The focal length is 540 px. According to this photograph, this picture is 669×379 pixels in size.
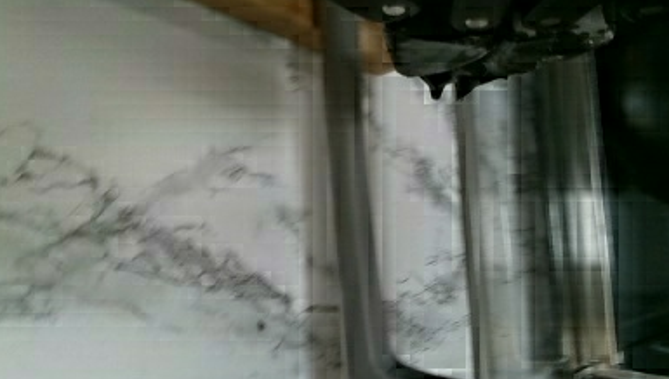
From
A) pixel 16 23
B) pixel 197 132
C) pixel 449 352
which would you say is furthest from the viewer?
pixel 449 352

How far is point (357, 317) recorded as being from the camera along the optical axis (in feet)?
0.711

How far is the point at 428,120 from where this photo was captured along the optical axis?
0.313 metres

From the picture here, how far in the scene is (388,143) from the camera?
0.954 ft

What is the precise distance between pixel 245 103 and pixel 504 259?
20.3 cm

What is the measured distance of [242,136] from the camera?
23.4cm

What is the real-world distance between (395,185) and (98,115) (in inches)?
6.00

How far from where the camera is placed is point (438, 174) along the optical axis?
1.029 feet

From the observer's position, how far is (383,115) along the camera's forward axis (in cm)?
29.0

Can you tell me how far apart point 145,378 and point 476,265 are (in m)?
0.129

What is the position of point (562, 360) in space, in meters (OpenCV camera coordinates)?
(0.144, 0.108, 0.336)

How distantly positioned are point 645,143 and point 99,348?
0.321 metres

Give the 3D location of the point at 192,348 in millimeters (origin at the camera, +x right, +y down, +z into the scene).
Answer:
(-55, 62, 213)

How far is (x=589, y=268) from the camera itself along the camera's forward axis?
1.088ft

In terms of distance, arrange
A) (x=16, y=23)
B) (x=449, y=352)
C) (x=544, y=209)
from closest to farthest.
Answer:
(x=16, y=23) < (x=449, y=352) < (x=544, y=209)

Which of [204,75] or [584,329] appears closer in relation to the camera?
[204,75]

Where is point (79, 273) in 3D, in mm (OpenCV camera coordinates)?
(-88, 29, 190)

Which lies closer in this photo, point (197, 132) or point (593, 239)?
point (197, 132)

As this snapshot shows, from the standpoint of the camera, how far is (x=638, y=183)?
360 millimetres

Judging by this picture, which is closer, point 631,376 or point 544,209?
point 631,376

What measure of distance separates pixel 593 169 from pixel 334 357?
0.203m

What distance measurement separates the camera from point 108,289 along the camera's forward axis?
19.6 cm

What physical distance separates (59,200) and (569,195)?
0.287m
